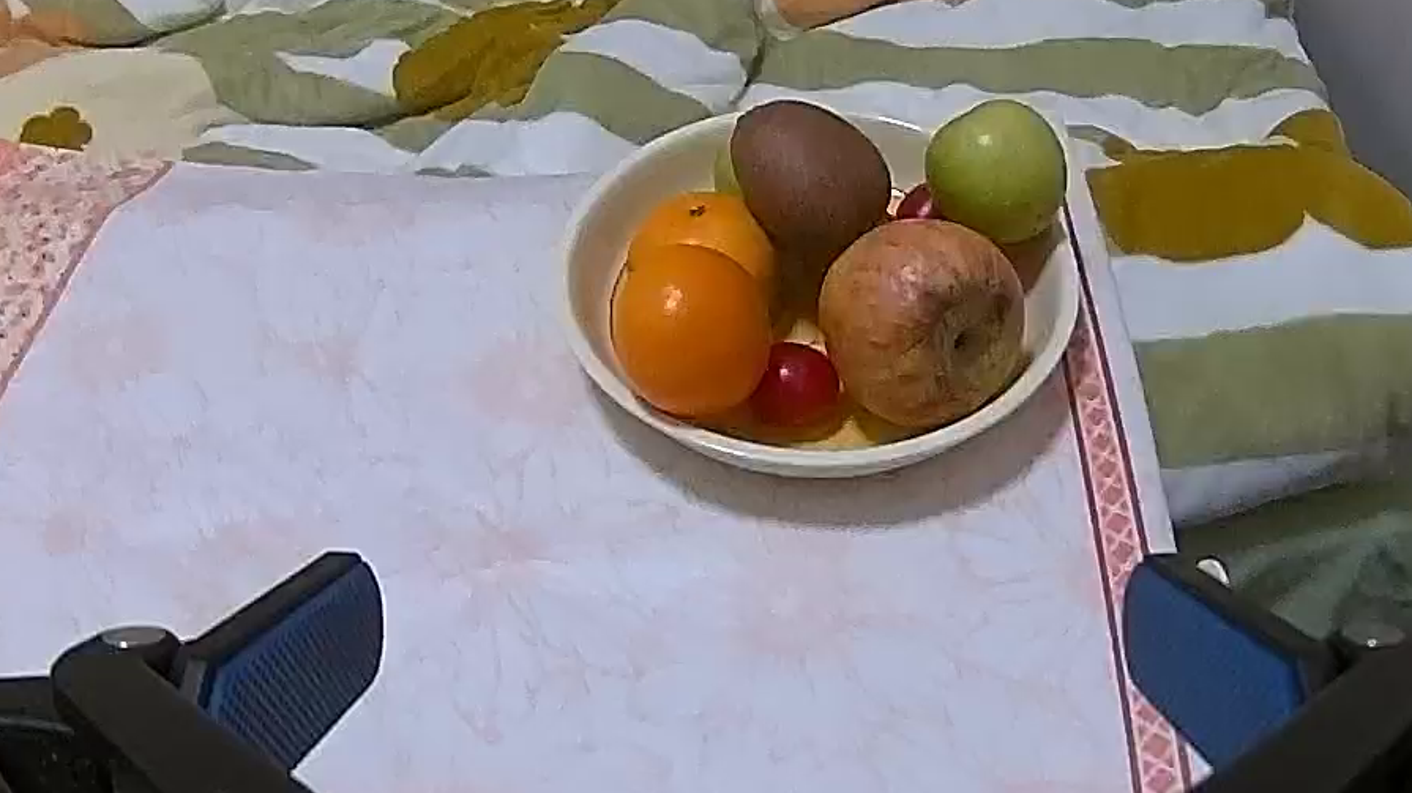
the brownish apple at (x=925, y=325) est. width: 7.0 centimetres.
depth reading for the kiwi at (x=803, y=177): 43.0 centimetres.
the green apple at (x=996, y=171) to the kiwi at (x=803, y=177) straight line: 7.4 centimetres.
